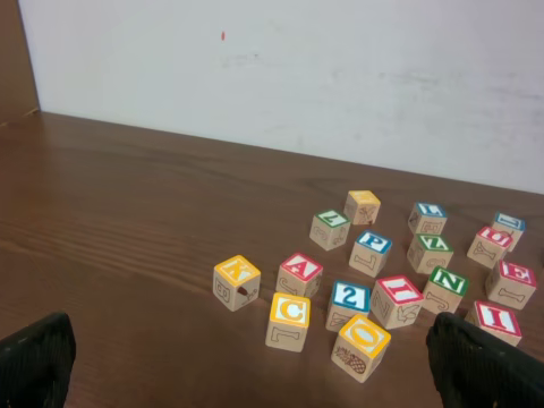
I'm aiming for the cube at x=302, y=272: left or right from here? right
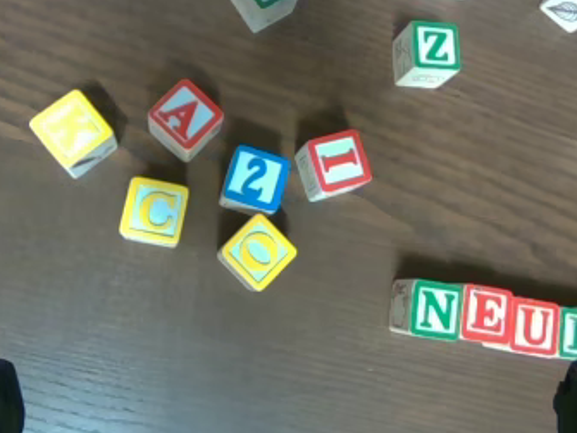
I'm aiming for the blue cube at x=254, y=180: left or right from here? left
